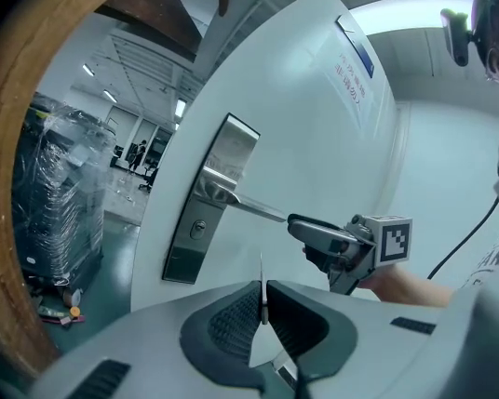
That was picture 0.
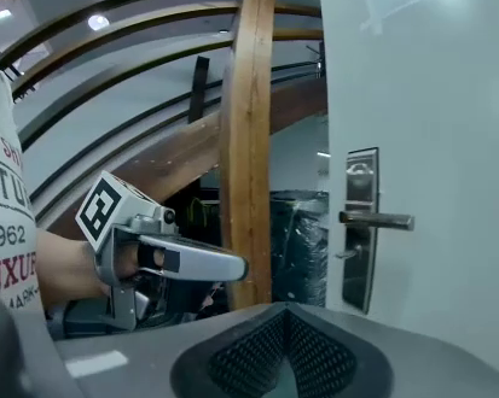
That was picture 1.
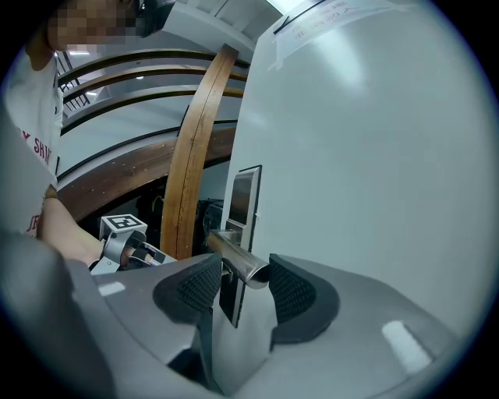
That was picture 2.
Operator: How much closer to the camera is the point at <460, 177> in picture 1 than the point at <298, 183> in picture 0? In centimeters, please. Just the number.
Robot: 18.7
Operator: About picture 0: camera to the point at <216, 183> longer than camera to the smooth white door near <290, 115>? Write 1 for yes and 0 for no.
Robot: 0
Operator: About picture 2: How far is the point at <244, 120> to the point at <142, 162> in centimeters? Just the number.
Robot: 58.8
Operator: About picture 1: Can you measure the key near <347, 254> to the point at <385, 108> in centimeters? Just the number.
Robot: 30.0
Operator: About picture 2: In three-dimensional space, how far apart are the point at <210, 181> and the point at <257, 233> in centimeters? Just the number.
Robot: 193.7
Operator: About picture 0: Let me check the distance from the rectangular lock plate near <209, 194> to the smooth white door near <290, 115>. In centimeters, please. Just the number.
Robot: 24.1
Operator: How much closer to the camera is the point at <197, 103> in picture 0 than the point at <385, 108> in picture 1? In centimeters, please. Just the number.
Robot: 4.5
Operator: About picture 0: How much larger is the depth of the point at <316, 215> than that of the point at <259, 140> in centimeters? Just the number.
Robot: 11.8
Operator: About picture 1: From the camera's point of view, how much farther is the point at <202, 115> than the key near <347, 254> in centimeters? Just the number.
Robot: 168.2
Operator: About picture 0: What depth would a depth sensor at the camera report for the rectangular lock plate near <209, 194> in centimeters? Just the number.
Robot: 24.1
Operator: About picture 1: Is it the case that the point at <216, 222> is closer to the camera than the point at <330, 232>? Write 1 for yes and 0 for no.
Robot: 0
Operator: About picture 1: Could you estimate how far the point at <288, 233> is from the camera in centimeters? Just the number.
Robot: 110.7
